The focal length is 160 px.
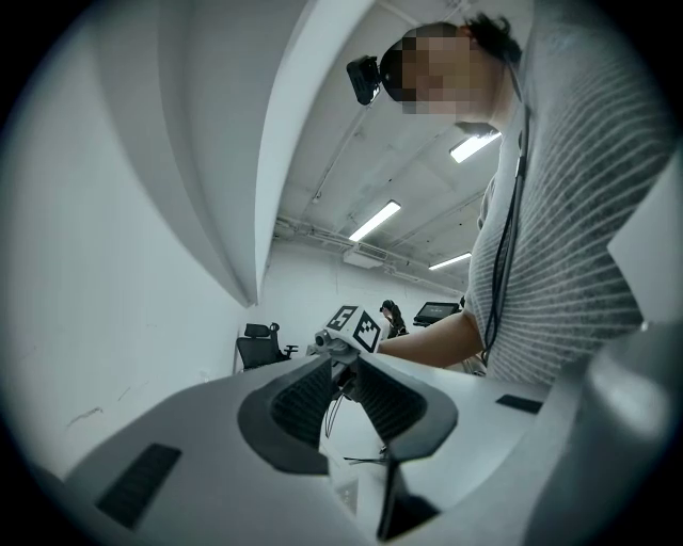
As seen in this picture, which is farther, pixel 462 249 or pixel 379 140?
pixel 462 249

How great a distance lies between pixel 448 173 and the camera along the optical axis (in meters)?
2.070

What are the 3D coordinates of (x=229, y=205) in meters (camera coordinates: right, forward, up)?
(-0.330, 0.400, 0.194)

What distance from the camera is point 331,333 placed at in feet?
0.813

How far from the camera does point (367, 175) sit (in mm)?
2259

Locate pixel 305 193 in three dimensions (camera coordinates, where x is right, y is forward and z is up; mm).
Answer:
(-616, 2539, 1312)

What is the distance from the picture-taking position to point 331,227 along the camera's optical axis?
11.163 feet

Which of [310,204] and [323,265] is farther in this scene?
[323,265]

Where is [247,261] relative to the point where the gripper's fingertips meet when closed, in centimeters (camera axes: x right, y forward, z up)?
(-48.0, 62.3, 9.8)

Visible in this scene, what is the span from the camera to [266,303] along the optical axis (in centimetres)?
303.6

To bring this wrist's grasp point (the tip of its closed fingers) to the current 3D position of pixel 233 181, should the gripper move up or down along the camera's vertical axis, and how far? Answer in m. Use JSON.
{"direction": "up", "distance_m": 0.275}

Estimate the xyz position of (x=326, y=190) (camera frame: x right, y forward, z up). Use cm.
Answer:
(-26.9, 251.5, 134.7)

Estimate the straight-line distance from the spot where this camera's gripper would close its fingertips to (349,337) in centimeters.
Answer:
11.4

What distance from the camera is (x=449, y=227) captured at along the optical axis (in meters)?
3.111

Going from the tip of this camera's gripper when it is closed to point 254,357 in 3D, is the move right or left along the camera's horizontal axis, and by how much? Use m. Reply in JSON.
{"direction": "left", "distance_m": 0.978}

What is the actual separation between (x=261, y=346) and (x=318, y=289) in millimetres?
2049

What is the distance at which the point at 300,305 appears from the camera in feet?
10.866

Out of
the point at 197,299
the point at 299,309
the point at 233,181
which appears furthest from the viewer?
the point at 299,309

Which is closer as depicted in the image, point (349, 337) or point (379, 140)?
point (349, 337)

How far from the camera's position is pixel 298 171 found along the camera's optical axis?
2124mm

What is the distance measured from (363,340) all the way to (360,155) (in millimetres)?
2433

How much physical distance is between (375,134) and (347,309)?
230.3cm

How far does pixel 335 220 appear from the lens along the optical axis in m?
3.187

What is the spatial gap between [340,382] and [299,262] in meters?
3.567

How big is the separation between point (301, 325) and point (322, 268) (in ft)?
4.610

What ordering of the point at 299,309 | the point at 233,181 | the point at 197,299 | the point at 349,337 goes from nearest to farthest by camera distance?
the point at 349,337
the point at 233,181
the point at 197,299
the point at 299,309

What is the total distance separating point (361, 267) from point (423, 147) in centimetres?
301.0
